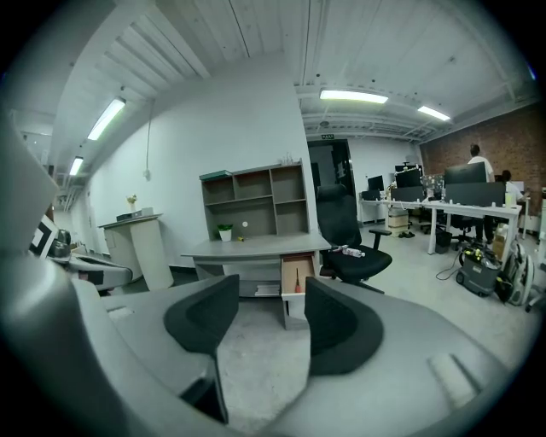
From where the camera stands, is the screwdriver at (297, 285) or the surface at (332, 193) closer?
The screwdriver at (297, 285).

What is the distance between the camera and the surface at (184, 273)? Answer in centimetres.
129.6cm.

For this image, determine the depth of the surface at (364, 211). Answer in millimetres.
3328mm.

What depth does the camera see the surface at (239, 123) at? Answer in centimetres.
108.1cm.

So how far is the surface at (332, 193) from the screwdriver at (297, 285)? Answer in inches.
42.0in.

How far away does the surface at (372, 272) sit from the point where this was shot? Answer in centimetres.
78.2cm.

